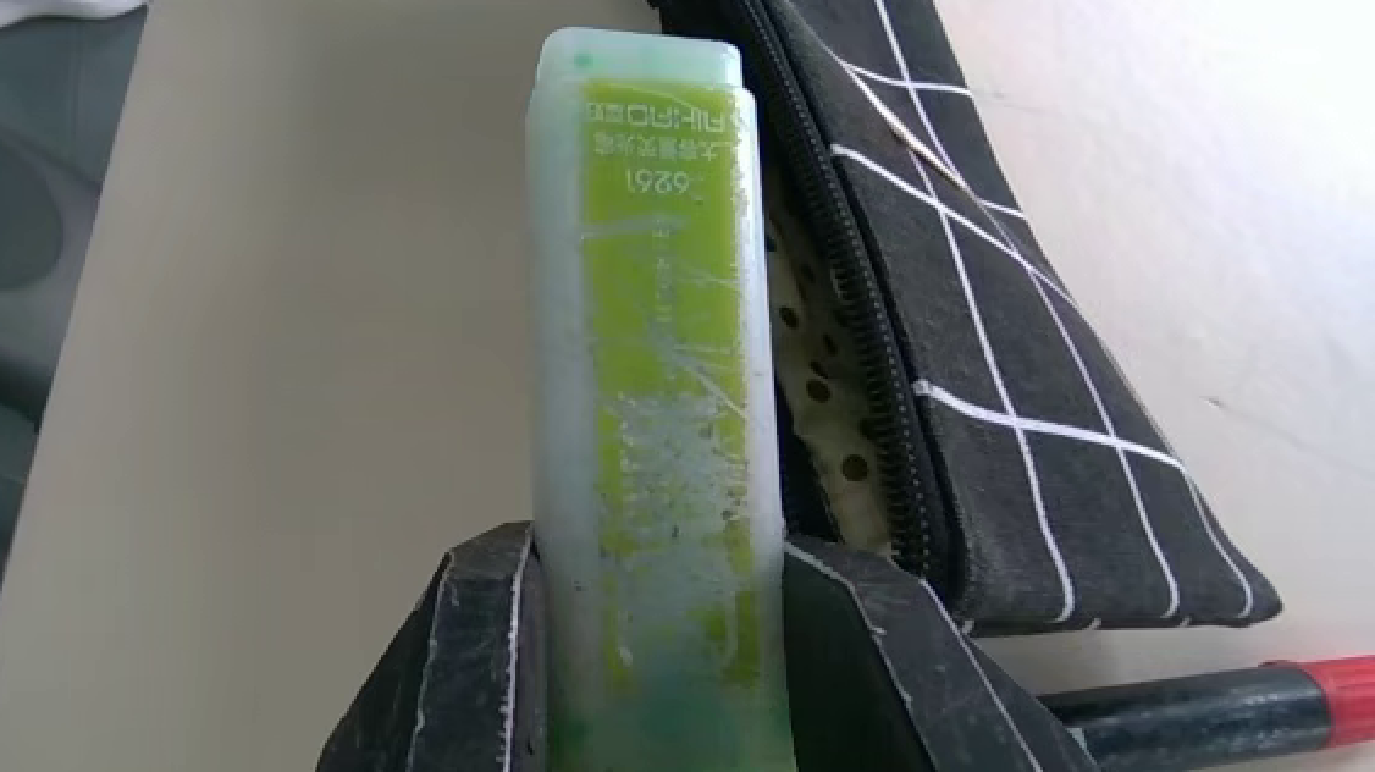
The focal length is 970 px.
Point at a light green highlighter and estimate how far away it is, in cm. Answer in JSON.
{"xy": [643, 333], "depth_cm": 9.6}
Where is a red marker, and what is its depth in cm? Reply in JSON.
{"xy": [1210, 712], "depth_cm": 17.6}
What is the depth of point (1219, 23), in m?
0.279
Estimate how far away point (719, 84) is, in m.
0.104
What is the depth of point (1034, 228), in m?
0.242
